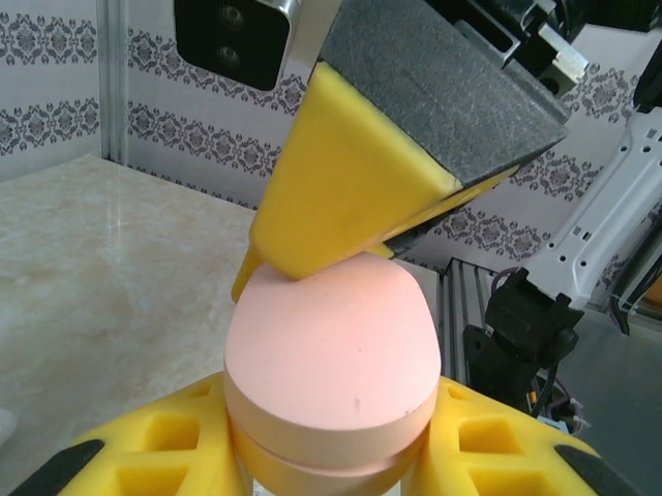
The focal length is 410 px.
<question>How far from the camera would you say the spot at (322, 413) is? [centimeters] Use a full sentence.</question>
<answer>The spot at (322, 413) lies at roughly 6.3 centimeters from the camera.</answer>
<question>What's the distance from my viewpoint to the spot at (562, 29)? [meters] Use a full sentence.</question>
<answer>In camera coordinates, the spot at (562, 29) has a depth of 0.153 meters.</answer>
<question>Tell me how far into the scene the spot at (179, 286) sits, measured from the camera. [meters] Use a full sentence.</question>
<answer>In camera coordinates, the spot at (179, 286) has a depth of 0.522 meters.</answer>
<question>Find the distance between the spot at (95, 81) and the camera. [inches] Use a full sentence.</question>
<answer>The spot at (95, 81) sits 30.1 inches from the camera.</answer>
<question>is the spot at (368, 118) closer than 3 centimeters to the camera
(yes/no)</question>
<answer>No.</answer>
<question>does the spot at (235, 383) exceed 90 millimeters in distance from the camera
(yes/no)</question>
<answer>No.</answer>
